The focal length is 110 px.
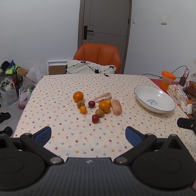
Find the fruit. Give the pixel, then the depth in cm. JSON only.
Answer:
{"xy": [104, 107], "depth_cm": 36.6}

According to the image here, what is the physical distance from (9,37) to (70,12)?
42.63 inches

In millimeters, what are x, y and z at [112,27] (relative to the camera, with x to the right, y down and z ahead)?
(264, -1159, 1594)

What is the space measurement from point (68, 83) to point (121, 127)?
348 mm

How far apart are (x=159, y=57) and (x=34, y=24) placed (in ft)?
6.002

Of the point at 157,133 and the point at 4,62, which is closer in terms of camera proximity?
the point at 157,133

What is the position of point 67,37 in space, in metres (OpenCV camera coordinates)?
(-0.456, -0.960, 1.523)

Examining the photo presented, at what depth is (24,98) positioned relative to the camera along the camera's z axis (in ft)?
4.403

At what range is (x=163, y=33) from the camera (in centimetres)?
98.1

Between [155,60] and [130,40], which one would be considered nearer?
[155,60]

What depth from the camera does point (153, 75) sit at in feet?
4.261

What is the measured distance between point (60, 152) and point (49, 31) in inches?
69.47

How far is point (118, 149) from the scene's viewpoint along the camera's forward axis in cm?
26.1

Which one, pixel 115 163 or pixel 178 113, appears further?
pixel 178 113

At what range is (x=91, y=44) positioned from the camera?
1.077 m

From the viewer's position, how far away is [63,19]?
4.427 feet

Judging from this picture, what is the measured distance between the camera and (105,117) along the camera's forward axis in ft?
1.190

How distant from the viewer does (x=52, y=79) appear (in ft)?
1.856
